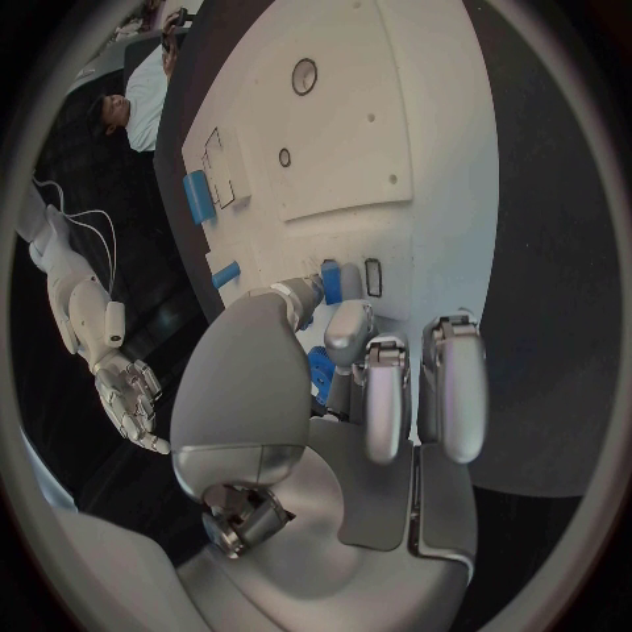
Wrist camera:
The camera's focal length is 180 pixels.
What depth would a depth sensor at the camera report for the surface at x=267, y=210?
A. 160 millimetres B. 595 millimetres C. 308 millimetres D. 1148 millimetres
A
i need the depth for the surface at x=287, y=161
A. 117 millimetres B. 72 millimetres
A
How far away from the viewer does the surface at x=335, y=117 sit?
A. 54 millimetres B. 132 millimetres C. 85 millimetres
C
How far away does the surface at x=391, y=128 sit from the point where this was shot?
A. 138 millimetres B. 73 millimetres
B
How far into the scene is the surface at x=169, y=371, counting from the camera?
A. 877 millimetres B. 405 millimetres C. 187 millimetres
A
